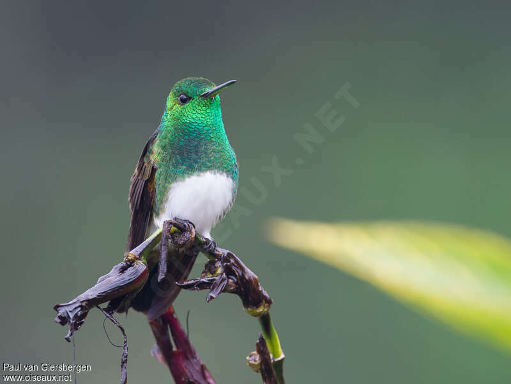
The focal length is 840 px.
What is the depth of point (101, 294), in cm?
16.9
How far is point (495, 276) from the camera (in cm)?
14.4
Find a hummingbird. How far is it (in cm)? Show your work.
Location: (181, 179)
Endpoints: (148, 317), (205, 79)
Size in the image = sqrt((205 - 148)^2 + (317 - 79)^2) = 245 px
Actual size: about 8.3 cm
Distance = focal length * actual size / size in the image = 840 * 8.3 / 245 = 28.5 cm
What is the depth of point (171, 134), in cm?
28.3
